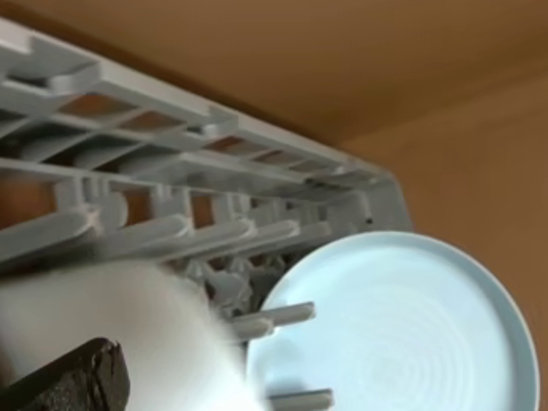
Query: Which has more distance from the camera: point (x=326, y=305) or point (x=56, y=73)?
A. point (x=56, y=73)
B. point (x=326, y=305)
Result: B.
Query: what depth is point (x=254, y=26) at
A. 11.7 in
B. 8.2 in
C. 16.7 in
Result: A.
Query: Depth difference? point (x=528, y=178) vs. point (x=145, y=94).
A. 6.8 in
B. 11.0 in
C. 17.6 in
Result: B.
